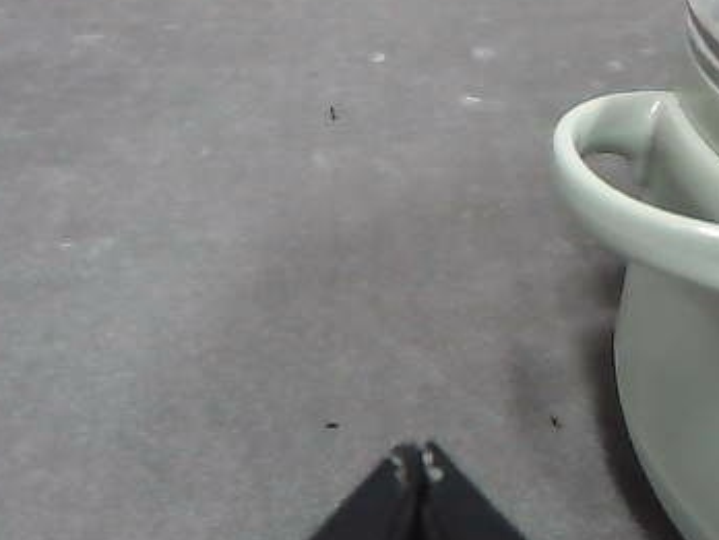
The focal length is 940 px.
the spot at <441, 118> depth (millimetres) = 506
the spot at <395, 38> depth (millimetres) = 608
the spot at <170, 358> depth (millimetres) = 344
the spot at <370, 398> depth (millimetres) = 321
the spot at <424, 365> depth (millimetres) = 334
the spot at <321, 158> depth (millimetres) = 471
